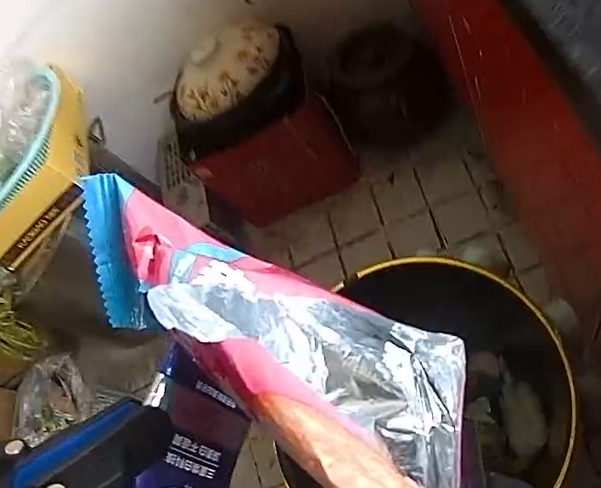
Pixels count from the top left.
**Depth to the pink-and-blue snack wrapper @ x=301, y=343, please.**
92 millimetres.

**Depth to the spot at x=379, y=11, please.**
1007 millimetres.

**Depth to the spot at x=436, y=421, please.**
86 millimetres.

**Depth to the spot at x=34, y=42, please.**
870 millimetres.

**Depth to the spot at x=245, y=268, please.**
105 millimetres.

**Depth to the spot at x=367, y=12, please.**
1004 millimetres.

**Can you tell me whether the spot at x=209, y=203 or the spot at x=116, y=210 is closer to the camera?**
The spot at x=116, y=210.

